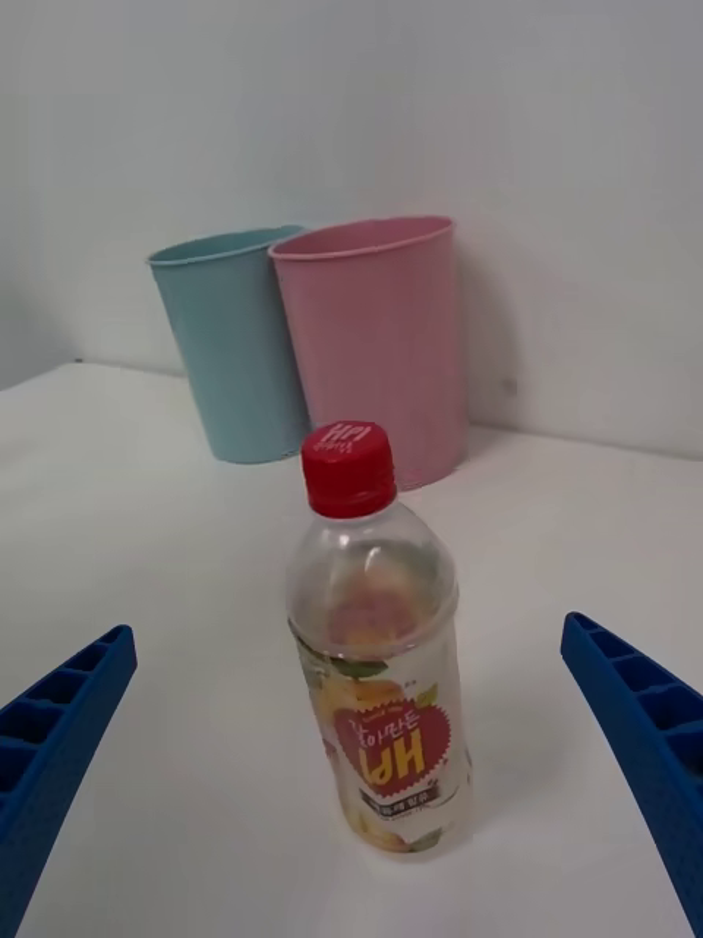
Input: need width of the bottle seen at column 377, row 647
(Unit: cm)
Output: 6.0 cm.
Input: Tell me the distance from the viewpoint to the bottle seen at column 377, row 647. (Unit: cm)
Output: 20.0 cm.
